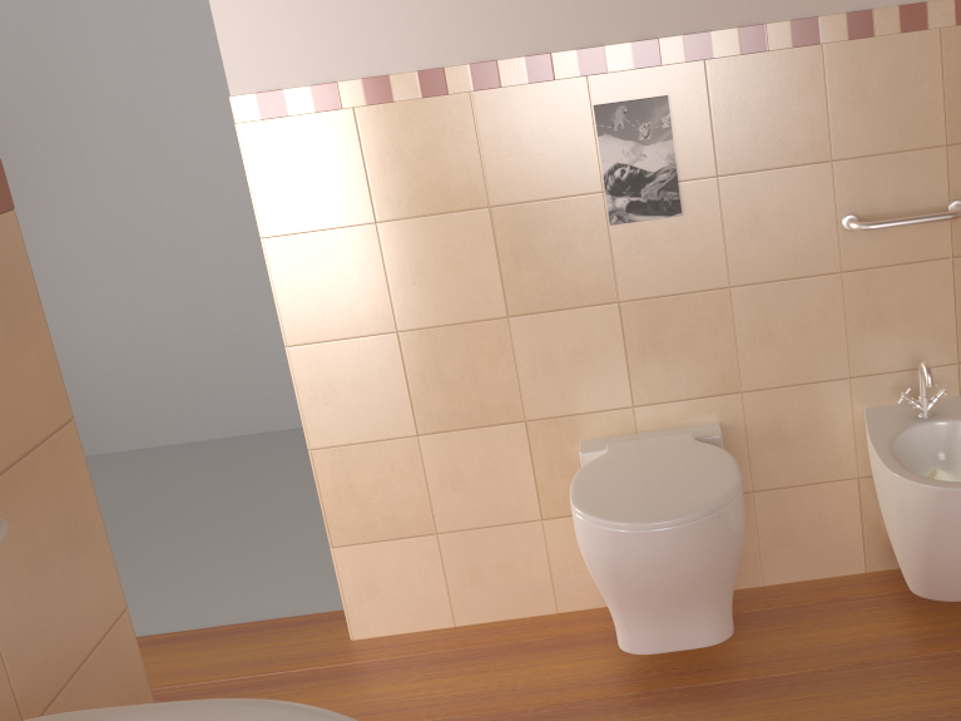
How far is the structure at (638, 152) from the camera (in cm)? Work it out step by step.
Edges: (630, 100), (645, 220)
Physical size ~ 27.8 cm
Size in the image = sqrt((645 - 630)**2 + (220 - 100)**2) = 121 px
Focal length ~ 1110 px
Distance from the camera = focal length * physical size / size in the image = 1110 * 27.8 / 121 = 255.0 cm
